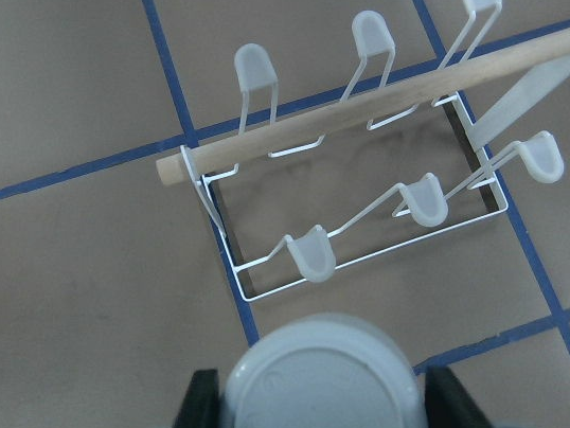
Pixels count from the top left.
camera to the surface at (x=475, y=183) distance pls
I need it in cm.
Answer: 40.7cm
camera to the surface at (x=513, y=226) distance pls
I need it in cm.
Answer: 40.8cm
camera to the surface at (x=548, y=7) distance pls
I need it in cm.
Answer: 45.1cm
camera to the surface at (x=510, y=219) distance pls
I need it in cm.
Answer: 40.9cm
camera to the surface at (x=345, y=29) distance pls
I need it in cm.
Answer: 44.5cm
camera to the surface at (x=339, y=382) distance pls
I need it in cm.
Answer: 13.7cm
